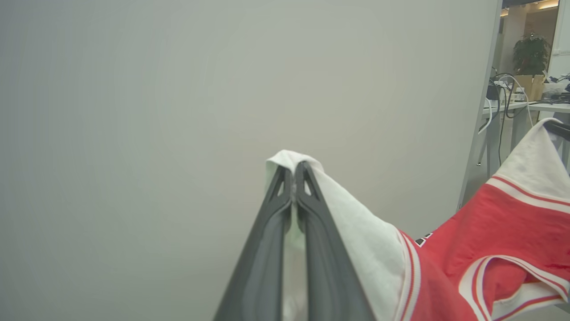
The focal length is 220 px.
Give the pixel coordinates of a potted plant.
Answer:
(530, 53)

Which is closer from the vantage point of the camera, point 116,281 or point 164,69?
point 164,69

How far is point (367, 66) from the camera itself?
45.4cm

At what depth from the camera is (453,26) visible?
51.3 cm

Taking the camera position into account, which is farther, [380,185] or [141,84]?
[380,185]

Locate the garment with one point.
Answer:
[485, 232]

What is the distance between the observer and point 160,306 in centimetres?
42.5

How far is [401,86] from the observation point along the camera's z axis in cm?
49.2

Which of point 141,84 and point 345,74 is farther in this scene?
point 345,74

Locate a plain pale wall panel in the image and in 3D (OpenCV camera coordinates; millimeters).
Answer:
(178, 112), at (-176, -69, 357)

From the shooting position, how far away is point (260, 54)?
38.0 cm

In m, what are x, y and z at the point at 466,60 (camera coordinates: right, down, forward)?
(0.473, -0.243, 0.545)

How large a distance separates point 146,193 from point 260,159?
205mm

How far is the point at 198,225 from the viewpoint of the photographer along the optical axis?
40.9cm

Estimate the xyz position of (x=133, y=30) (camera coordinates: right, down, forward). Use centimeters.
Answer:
(-22.4, -18.2, 31.2)

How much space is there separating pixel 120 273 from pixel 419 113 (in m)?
0.723

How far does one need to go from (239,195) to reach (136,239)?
196 millimetres

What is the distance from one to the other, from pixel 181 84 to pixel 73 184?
0.232 meters

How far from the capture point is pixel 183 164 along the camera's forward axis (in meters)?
0.378

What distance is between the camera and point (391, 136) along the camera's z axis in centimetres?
51.5
